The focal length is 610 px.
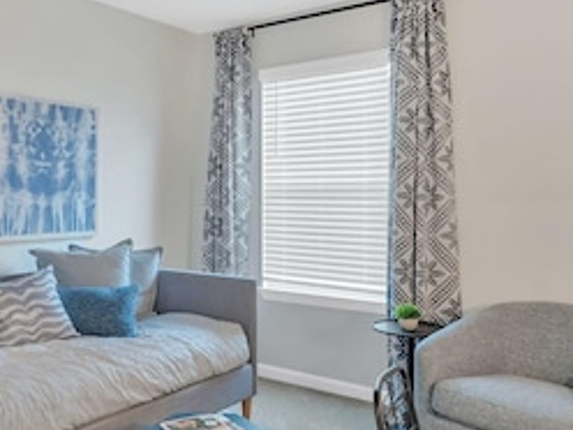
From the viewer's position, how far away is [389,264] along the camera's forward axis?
12.5 feet

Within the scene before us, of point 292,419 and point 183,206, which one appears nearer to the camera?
point 292,419

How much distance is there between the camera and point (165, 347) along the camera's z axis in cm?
292

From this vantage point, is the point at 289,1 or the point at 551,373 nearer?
the point at 551,373

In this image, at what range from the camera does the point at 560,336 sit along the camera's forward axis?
10.2ft

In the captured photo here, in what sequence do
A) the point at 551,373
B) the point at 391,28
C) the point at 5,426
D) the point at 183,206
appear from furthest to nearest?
1. the point at 183,206
2. the point at 391,28
3. the point at 551,373
4. the point at 5,426

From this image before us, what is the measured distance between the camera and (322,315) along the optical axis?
4.15 metres

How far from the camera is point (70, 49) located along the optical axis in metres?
3.60

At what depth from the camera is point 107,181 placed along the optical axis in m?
3.92

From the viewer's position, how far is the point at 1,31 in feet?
10.4

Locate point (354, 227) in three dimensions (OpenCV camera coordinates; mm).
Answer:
(396, 78, 4046)

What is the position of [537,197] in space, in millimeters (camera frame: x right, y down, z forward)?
(1270, -96, 3450)

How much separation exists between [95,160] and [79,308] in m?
1.16

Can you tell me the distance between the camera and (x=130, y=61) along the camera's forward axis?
159 inches

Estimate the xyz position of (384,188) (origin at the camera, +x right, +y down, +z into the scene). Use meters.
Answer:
(0.57, -0.17, 3.93)

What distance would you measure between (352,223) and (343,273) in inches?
13.5

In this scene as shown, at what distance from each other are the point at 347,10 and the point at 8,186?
7.89 feet

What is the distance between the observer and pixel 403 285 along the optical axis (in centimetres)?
370

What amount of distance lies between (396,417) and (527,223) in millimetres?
1967

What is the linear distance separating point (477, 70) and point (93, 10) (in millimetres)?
2356

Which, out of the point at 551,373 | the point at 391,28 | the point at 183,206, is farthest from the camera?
the point at 183,206

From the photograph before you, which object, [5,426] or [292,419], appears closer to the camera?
[5,426]

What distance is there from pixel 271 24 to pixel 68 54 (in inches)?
57.5
